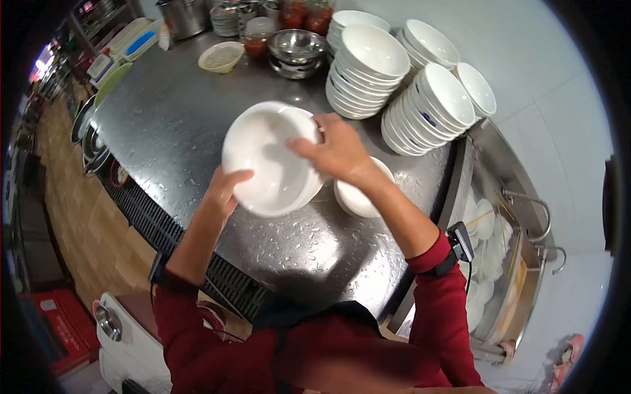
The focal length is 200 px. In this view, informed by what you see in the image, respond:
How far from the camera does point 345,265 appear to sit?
0.498 metres

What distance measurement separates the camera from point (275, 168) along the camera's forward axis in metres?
0.345

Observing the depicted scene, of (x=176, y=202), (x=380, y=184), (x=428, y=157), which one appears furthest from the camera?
(x=428, y=157)

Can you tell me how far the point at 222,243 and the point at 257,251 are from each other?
0.094 meters

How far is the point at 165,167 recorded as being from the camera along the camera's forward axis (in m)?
0.469

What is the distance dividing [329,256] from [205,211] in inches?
12.50

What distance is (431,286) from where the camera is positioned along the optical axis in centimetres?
24.3

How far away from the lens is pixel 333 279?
49.1 centimetres

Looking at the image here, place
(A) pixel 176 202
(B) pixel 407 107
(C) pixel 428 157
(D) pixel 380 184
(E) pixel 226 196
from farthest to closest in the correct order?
(C) pixel 428 157 → (A) pixel 176 202 → (B) pixel 407 107 → (E) pixel 226 196 → (D) pixel 380 184

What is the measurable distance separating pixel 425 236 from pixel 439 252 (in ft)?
0.125

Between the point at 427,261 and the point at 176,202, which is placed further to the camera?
the point at 176,202

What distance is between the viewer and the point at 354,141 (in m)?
0.254

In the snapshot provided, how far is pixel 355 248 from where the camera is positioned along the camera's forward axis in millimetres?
507

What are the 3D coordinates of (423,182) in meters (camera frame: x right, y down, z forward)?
(0.364, -0.072, 0.573)

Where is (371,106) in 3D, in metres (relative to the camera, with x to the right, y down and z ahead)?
(0.160, -0.260, 0.471)

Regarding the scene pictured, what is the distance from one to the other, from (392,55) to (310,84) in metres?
0.281

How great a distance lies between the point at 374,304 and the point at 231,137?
0.521 m

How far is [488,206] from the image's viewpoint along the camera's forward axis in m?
0.580

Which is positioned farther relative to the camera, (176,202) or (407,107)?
(176,202)

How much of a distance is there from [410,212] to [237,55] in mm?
673

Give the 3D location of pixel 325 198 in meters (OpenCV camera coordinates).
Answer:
(0.039, -0.016, 0.511)

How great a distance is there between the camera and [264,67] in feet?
1.964
